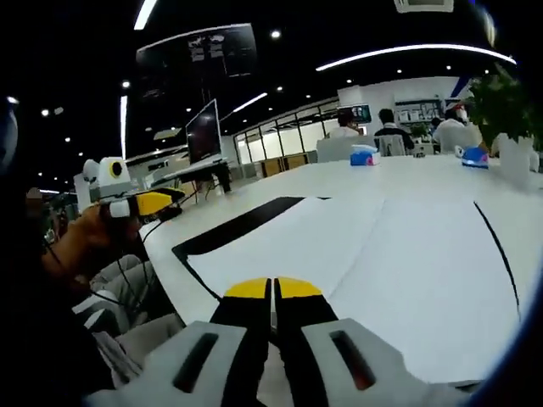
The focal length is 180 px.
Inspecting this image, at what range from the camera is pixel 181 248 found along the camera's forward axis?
29.2 cm

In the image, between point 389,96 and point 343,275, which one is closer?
point 343,275

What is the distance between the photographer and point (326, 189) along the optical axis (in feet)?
1.57

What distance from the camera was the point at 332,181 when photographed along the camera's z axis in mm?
559

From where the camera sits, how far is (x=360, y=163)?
75.6 centimetres

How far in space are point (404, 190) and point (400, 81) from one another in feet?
17.40

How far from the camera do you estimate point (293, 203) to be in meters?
0.42

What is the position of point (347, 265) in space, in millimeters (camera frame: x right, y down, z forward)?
(74, 64, 156)

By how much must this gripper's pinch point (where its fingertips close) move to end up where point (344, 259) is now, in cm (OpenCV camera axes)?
(6.3, 0.5, 4.1)

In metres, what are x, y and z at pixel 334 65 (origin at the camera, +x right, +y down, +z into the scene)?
(1.307, -2.850, 2.789)

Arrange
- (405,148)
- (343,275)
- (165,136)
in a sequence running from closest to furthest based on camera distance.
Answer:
(343,275) < (405,148) < (165,136)

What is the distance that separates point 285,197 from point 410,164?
57.3cm

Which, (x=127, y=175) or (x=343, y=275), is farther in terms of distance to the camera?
(x=127, y=175)

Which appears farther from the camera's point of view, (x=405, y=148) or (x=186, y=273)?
(x=405, y=148)

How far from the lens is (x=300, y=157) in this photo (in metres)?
5.87

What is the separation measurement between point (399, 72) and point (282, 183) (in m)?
5.19

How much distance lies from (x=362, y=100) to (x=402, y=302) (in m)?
5.50

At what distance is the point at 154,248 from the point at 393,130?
2464mm

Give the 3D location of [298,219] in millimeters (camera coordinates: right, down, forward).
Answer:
(45, 32, 311)

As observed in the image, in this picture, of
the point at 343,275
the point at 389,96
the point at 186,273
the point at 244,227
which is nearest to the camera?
the point at 343,275

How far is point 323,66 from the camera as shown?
114.07 inches

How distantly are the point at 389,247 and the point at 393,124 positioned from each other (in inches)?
94.86

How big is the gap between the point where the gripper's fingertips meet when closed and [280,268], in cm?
5.8

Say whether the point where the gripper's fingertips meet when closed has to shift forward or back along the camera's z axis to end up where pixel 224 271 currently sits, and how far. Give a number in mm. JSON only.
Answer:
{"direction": "forward", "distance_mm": 67}

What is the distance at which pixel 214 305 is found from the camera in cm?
14.6

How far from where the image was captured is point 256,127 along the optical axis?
5.75 meters

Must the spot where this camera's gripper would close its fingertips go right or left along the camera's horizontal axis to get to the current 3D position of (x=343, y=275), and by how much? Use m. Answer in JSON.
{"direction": "right", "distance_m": 0.053}
